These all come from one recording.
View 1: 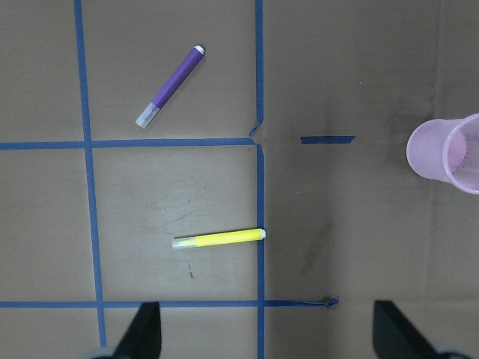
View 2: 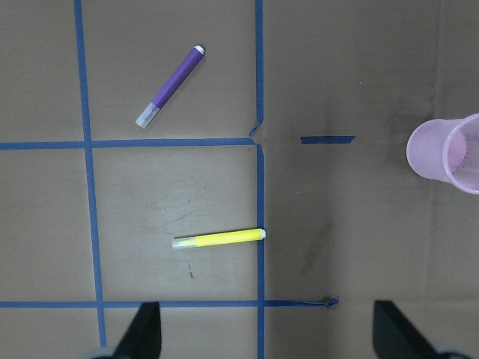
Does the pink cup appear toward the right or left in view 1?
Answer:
right
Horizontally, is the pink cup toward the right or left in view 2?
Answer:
right
